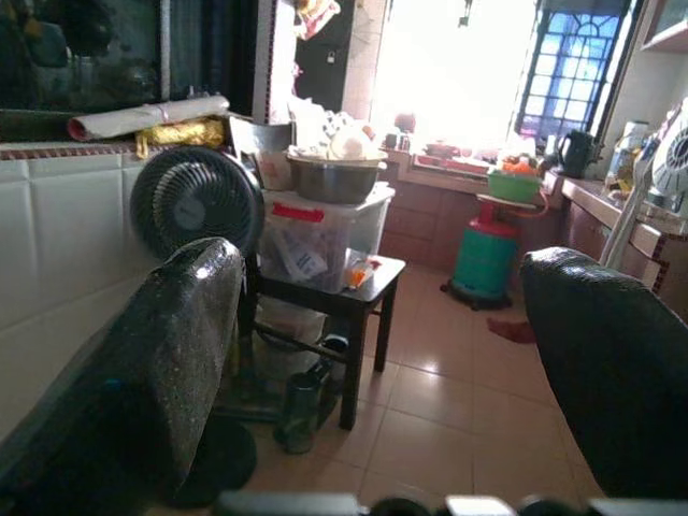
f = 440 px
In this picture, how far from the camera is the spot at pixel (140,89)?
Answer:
Around 0.958 m
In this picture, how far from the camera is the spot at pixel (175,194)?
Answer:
Around 0.815 m
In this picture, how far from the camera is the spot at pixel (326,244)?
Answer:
Around 1.123 m
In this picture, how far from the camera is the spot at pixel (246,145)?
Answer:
Around 1.214 m
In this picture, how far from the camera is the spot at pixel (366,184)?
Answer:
Around 1.146 m
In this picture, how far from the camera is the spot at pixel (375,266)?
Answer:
Around 1.398 m
